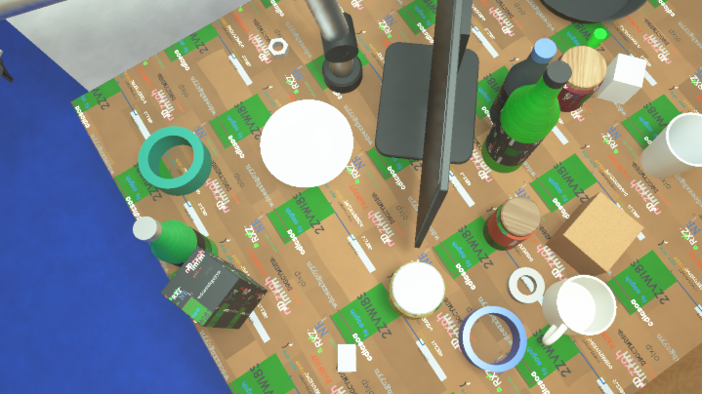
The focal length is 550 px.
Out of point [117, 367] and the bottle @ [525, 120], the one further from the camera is point [117, 367].
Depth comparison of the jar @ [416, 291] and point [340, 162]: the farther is point [340, 162].
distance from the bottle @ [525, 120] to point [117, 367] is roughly 1494 millimeters
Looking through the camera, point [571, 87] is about 881 millimeters away.
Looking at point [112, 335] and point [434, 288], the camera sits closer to point [434, 288].
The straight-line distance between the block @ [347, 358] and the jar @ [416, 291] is 168 millimeters.
